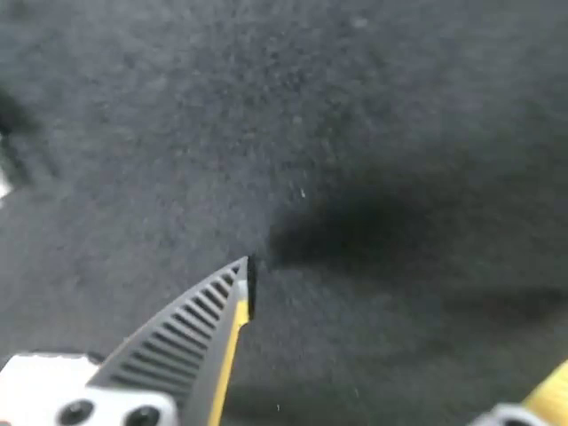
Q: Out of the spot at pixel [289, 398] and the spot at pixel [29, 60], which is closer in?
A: spot at pixel [29, 60]
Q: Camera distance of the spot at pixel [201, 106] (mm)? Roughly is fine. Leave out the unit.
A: 98
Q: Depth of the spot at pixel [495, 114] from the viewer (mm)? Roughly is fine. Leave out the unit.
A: 86
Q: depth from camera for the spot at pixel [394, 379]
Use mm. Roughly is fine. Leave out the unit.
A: 159
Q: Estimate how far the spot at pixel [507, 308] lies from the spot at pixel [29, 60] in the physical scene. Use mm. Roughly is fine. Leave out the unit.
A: 148
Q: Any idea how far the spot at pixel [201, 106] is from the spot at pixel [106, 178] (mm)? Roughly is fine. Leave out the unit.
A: 41
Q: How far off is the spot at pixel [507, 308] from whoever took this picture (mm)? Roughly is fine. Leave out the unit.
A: 122
